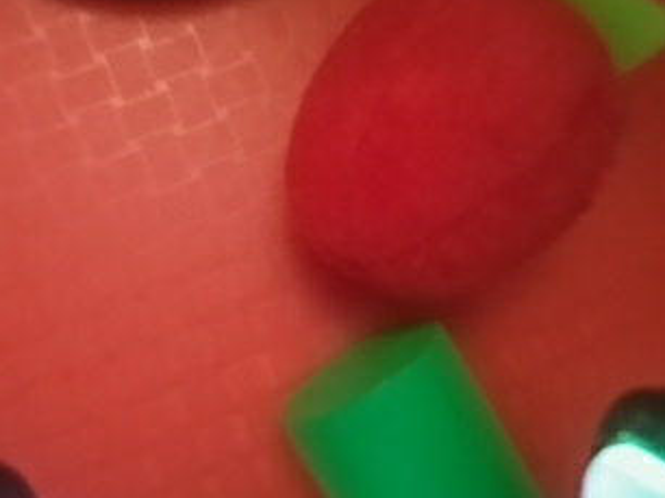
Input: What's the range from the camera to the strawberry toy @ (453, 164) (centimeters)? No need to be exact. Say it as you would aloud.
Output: Nine centimetres
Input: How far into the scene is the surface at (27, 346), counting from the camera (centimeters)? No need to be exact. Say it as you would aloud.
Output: Twelve centimetres
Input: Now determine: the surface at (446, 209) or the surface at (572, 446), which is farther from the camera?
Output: The surface at (572, 446)
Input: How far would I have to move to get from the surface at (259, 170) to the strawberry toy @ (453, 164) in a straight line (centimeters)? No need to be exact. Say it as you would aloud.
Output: Five centimetres
